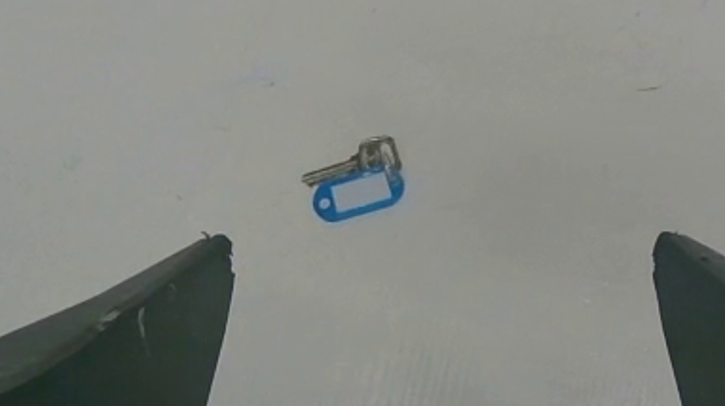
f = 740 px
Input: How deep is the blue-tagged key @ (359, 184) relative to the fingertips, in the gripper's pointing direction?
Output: 158 millimetres
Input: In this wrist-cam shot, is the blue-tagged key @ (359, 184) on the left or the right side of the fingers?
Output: left
